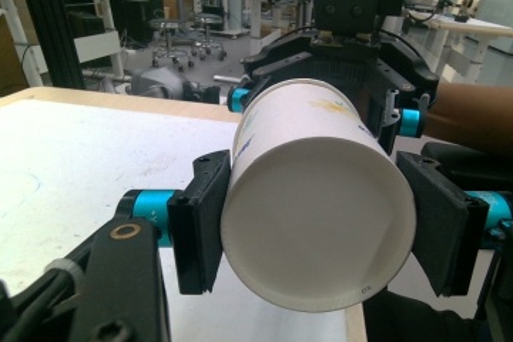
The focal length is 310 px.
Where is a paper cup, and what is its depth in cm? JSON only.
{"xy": [319, 210], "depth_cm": 8.3}
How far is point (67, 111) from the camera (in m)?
0.470
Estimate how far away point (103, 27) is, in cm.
232.4
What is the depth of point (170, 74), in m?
1.899
